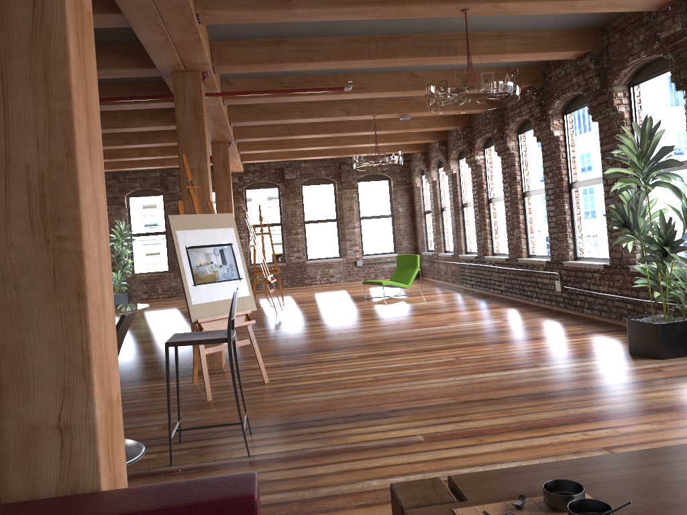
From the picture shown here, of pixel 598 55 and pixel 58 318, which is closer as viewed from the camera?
pixel 58 318

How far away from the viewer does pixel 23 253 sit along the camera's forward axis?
5.66ft

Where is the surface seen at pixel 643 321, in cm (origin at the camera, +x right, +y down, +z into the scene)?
(271, 83, 537)

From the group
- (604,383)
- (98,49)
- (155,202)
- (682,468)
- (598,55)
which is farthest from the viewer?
(155,202)

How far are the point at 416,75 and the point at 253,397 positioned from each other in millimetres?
4906

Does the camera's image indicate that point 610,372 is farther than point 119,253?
No

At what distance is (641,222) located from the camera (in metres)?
5.48

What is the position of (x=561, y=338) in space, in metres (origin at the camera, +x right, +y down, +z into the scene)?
(2.31, 1.15, 6.28)

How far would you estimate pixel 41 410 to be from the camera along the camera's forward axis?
1.72 metres

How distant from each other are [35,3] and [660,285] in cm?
522

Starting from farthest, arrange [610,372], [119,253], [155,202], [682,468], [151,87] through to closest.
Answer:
[155,202] > [119,253] > [151,87] > [610,372] > [682,468]

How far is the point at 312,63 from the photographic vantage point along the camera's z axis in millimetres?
6322

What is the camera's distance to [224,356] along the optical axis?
20.7 ft

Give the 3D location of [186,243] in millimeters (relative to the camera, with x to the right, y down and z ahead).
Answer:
(-1366, 114, 5181)

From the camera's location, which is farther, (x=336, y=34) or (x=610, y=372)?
(x=336, y=34)

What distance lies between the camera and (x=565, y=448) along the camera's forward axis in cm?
327

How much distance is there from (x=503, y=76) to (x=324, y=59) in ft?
7.28

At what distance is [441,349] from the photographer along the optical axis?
20.5 ft

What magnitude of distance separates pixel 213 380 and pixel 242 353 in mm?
1258

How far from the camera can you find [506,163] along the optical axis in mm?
9701

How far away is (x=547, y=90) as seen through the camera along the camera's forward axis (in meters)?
8.05

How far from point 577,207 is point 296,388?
4807 millimetres

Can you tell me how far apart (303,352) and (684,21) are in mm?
4930
